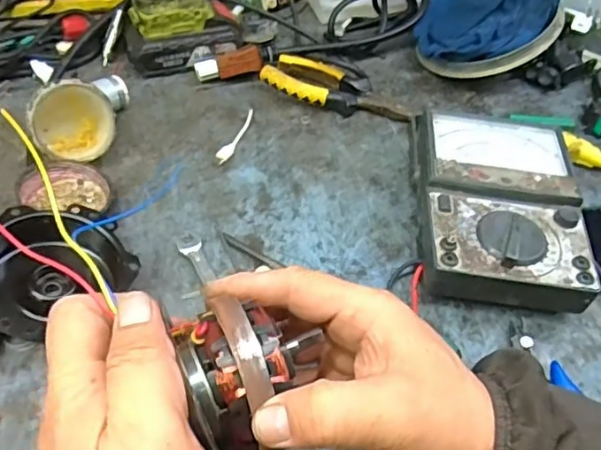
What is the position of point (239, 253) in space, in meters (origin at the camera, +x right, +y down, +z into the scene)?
(-0.044, 0.020, 0.425)

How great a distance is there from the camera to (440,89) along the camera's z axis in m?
0.583

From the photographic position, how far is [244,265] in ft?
1.381

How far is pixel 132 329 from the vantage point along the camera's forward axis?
0.773 ft

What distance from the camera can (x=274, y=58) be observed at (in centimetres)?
55.8

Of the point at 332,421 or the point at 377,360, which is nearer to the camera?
the point at 332,421

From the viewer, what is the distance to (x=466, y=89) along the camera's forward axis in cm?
58.3

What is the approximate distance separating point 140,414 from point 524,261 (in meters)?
0.272

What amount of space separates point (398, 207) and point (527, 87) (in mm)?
227

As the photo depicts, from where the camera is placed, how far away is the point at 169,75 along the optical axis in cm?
55.6

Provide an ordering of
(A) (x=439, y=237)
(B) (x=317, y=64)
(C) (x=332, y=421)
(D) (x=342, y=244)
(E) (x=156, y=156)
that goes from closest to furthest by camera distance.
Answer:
(C) (x=332, y=421)
(A) (x=439, y=237)
(D) (x=342, y=244)
(E) (x=156, y=156)
(B) (x=317, y=64)

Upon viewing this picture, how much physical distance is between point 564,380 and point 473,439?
5.85 inches

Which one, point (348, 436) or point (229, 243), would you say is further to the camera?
point (229, 243)

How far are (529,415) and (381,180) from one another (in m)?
0.265

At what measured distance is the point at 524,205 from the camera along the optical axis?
42.6cm

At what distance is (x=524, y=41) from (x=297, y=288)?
15.40 inches

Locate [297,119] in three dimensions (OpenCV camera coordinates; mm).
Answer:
(-2, -94, 529)

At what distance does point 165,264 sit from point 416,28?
363 millimetres

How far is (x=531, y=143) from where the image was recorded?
471 millimetres

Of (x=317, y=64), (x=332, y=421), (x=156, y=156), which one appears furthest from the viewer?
(x=317, y=64)

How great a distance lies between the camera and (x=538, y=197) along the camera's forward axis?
42.9 centimetres

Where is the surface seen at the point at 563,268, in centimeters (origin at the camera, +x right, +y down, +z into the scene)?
(17.3, 2.9, 39.3)

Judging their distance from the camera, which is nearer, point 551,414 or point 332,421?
point 332,421
